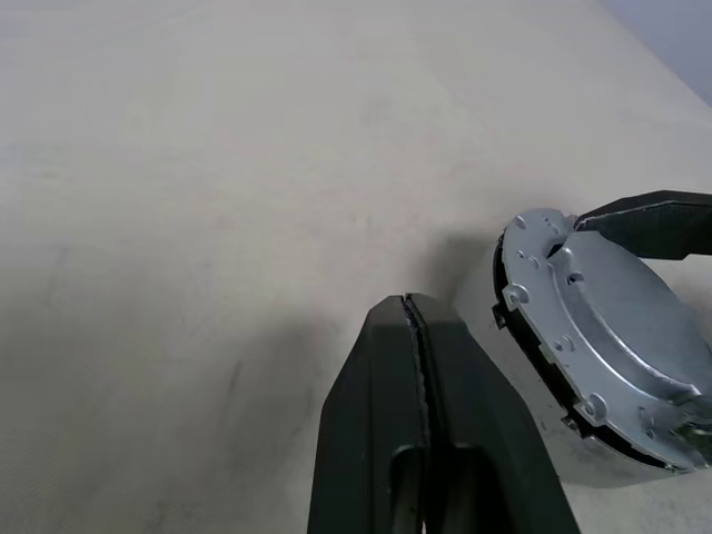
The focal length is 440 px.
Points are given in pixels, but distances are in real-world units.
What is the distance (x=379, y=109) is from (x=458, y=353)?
181 millimetres

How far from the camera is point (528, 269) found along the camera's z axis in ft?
0.418

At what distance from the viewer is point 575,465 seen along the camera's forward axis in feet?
0.386

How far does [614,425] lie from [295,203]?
123 millimetres

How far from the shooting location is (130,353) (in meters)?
0.115

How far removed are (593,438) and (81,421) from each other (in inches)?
4.92

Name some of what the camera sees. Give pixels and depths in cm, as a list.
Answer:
- motor housing (623, 439): 10.5 cm

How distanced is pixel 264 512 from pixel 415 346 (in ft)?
0.214

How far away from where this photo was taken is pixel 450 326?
2.96 inches

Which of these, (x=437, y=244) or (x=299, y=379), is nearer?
(x=299, y=379)

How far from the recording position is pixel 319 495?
0.177 ft

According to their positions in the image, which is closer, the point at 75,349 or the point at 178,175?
the point at 75,349

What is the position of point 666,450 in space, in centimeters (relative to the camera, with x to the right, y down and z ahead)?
(7.5, 4.4, 10.5)

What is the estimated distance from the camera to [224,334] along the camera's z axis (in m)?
0.128

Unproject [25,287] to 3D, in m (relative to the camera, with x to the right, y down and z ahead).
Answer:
(-0.090, 0.005, 0.117)

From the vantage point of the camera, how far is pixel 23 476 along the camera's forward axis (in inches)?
3.75

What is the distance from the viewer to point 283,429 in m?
0.118

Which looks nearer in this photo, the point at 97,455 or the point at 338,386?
the point at 338,386
